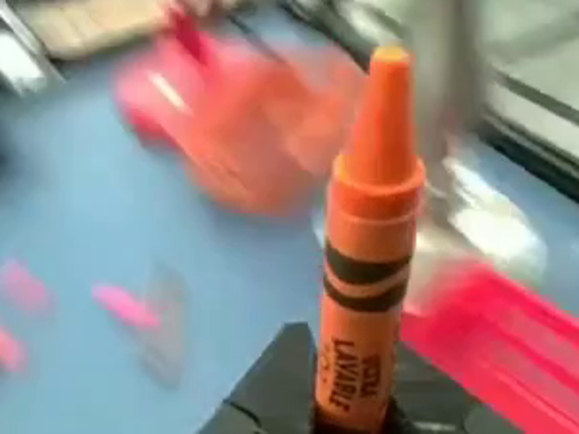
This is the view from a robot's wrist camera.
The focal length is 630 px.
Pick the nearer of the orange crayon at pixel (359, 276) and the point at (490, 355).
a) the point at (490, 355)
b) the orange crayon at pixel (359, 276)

b

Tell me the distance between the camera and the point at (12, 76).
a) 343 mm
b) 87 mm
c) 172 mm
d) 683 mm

d

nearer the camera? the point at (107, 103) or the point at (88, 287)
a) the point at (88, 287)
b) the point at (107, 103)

a

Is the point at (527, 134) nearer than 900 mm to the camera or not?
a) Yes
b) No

a

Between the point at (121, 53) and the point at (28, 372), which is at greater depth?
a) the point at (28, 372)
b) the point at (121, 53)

b

